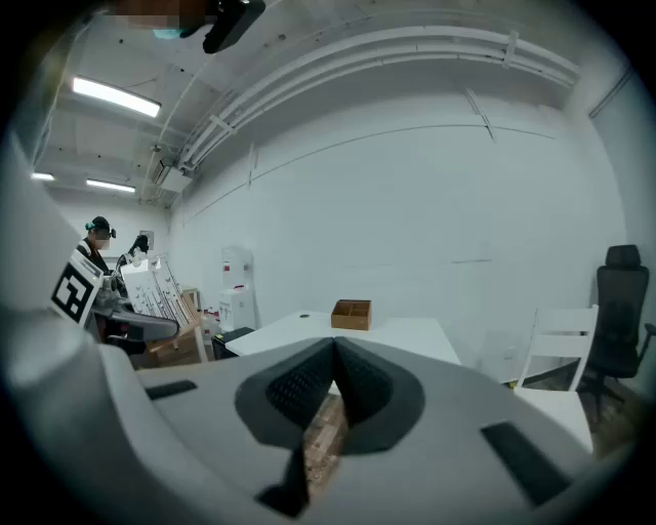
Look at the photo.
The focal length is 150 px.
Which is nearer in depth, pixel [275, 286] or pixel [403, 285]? Pixel [403, 285].
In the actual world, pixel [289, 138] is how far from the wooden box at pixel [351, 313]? Approximately 1.90 metres.
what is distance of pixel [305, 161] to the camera Approximately 1.36 metres.
